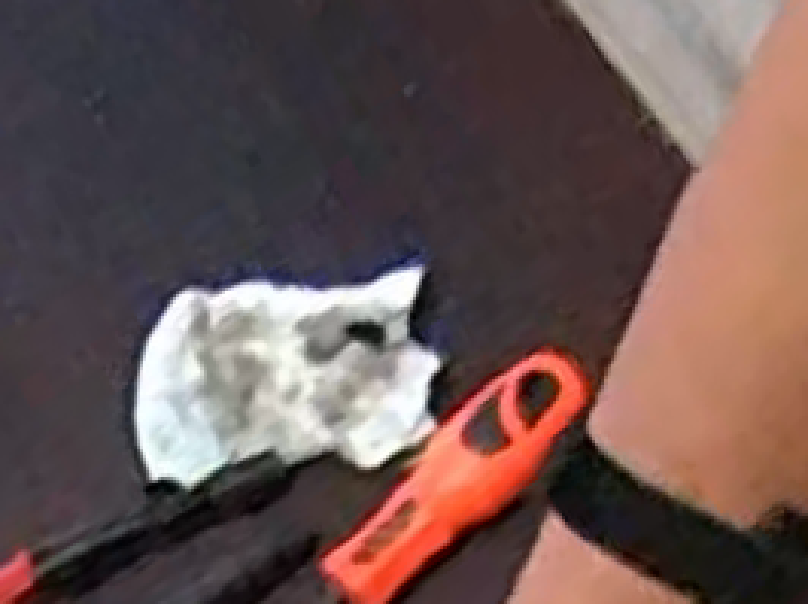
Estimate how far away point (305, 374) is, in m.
0.696
